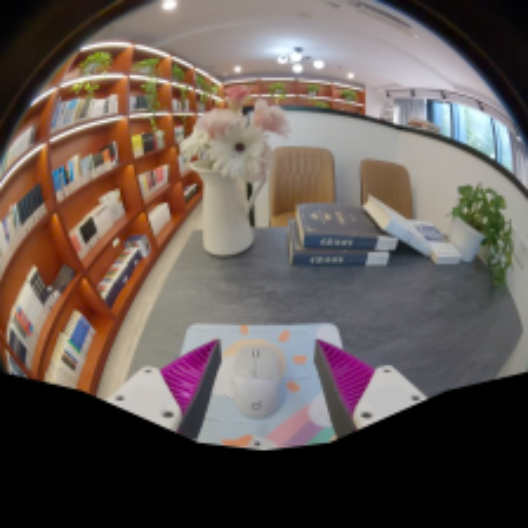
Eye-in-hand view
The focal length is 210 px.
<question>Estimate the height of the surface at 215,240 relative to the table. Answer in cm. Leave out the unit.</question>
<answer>4.0</answer>
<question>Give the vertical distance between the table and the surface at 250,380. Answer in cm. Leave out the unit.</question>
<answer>4.7</answer>
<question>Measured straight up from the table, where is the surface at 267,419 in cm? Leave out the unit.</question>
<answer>0.0</answer>
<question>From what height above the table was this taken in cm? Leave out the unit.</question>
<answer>28.8</answer>
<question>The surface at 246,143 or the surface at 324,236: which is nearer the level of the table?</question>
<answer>surface at 324,236</answer>
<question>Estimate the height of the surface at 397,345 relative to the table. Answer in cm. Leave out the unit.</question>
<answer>0.0</answer>
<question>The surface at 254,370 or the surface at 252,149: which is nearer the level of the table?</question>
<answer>surface at 254,370</answer>
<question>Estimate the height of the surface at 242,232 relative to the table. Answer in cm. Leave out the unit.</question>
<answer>4.8</answer>
